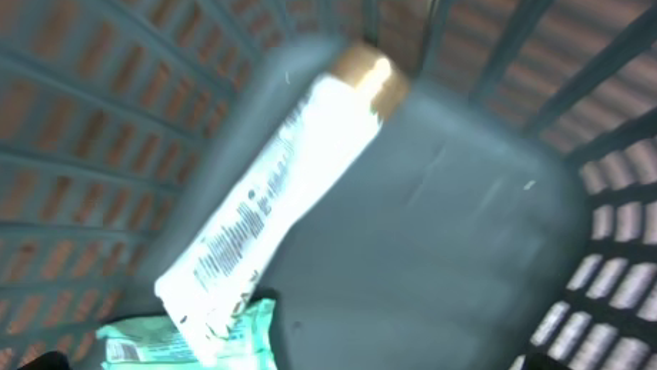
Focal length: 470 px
Q1. Depth to the point at (4, 300), please. Report lengths in m.
A1. approximately 0.217 m

Q2. which one is more distant the point at (507, 13) or the point at (650, 13)
A2. the point at (507, 13)

Q3. dist the point at (593, 345) to the point at (77, 257)? Report lengths in m.
A3. approximately 0.265 m

